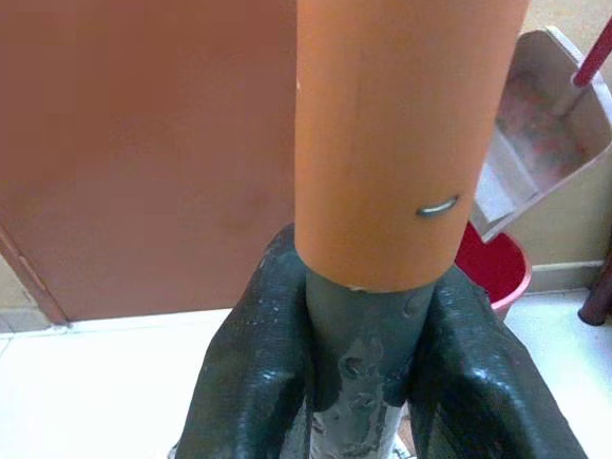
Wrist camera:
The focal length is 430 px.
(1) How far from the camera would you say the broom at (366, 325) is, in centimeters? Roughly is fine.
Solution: 6 cm.
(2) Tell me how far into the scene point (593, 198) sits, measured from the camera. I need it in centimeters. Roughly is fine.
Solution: 88 cm.
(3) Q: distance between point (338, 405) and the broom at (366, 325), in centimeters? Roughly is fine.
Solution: 2 cm.
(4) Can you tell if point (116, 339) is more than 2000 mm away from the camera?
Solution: No.
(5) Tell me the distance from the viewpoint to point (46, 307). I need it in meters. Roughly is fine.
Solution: 1.00 m.
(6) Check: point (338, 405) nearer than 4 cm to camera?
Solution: No.
